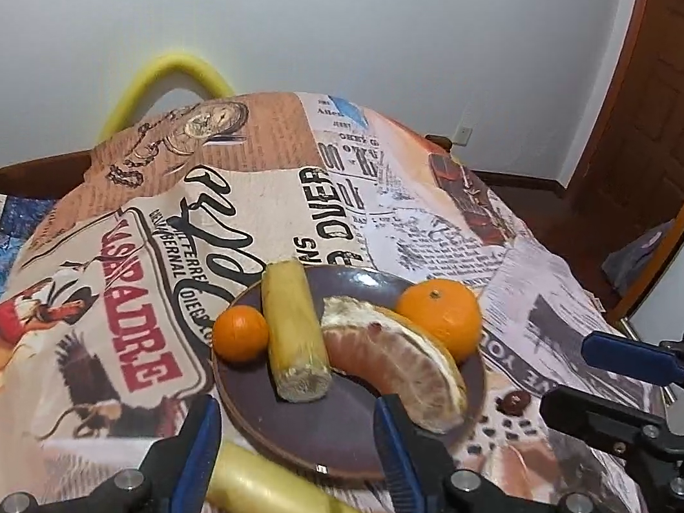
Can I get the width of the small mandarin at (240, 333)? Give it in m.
About 0.036 meters.
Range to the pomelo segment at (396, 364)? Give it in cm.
About 24.5 centimeters.
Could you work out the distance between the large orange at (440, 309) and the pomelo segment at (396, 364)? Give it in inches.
About 2.0 inches.
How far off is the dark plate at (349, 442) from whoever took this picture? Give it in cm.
About 23.4 centimeters.
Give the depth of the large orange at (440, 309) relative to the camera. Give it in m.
About 0.260 meters.
